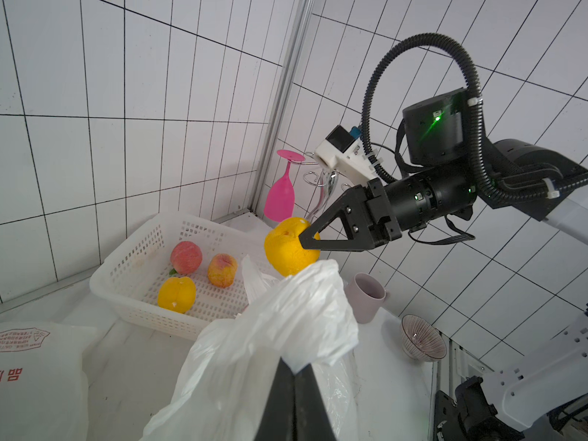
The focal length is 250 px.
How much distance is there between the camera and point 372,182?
269 mm

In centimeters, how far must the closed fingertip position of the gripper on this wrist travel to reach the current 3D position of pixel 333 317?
2.4

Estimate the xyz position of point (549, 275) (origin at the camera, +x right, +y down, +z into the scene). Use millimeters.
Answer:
(572, 115, 574)

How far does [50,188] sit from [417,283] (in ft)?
2.834

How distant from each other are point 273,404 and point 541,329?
828mm

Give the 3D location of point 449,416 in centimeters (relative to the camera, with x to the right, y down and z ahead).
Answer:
(31.2, 37.1, 50.9)

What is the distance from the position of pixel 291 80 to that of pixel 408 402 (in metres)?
0.828

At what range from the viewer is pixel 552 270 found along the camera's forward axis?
1.868ft

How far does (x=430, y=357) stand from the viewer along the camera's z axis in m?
0.566

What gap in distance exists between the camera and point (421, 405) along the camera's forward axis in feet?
1.740

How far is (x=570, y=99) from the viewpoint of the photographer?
0.485m

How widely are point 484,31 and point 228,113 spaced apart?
58.6cm

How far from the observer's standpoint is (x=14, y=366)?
1.027 ft

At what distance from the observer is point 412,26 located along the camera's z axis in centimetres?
57.6

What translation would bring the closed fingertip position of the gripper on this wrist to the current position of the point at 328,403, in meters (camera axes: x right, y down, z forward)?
(0.018, 0.025, 0.015)

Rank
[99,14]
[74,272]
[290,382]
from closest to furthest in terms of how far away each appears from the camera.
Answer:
[290,382] → [99,14] → [74,272]

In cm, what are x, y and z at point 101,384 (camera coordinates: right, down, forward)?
(-29.2, 23.2, 36.3)

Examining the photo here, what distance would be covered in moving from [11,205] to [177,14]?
0.407 metres

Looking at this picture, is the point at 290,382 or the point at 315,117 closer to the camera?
the point at 290,382

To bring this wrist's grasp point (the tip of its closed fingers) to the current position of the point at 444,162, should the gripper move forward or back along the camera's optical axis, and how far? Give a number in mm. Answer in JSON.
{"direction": "forward", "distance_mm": 169}

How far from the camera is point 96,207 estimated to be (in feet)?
1.584

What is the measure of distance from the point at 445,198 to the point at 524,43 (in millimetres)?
466

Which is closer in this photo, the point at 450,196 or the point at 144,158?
the point at 450,196

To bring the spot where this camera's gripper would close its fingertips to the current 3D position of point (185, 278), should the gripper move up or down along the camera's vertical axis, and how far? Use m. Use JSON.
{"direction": "down", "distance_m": 0.060}

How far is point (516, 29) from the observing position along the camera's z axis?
1.626 ft

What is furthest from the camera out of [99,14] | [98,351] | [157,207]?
[157,207]

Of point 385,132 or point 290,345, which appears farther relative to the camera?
point 385,132
